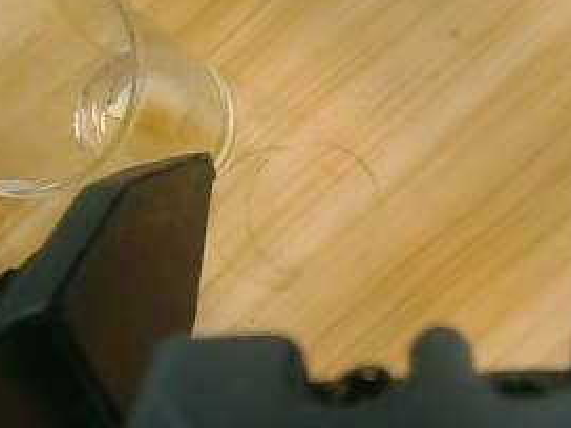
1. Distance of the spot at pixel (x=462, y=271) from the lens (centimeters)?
24.3 centimeters
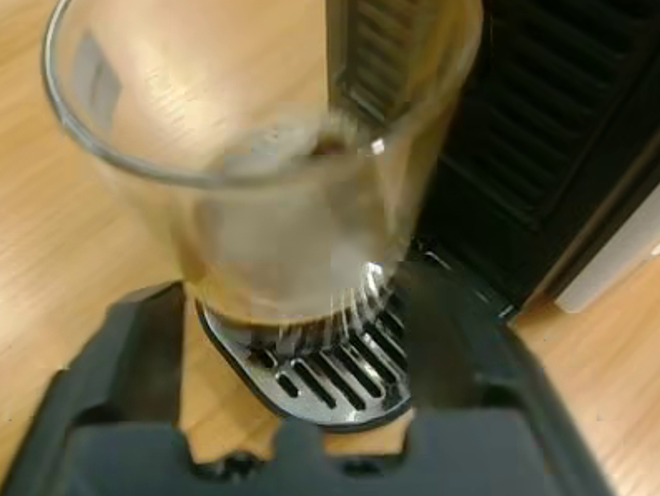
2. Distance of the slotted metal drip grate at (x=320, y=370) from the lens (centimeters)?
13.6 centimeters
